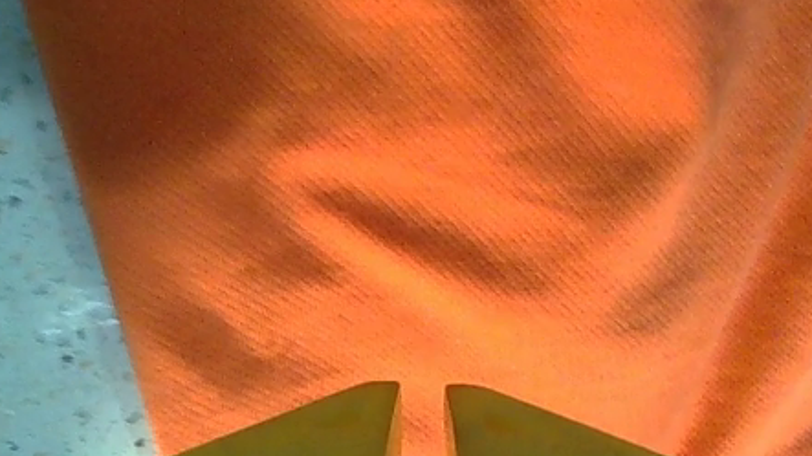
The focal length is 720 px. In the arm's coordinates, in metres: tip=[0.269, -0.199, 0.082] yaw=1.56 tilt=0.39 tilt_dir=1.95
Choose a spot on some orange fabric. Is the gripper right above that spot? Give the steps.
Orange fabric: pixel (468, 68)
Spot straight below the gripper: (318, 240)
Error right in the image ≈ 0.030 m
Error up in the image ≈ 0.034 m
Image right, in the arm's axes = (cos(yaw), sin(yaw)) = (cos(1.56), sin(1.56)) = (0.011, 1.000)
Image up, in the arm's axes = (-sin(yaw), cos(yaw)) = (-1.000, 0.011)
Move = error right × image right + error up × image up = 0.030 × (0.011, 1.000) + 0.034 × (-1.000, 0.011) = (-0.034, 0.030) m
Goal = tip + move = (0.269, -0.199) + (-0.034, 0.030) = (0.235, -0.169) m
Length of the move = √((-0.034)² + 0.030²) = 0.045 m
Lined up (within 0.02 m)? 0.045 ≥ 0.02, so no
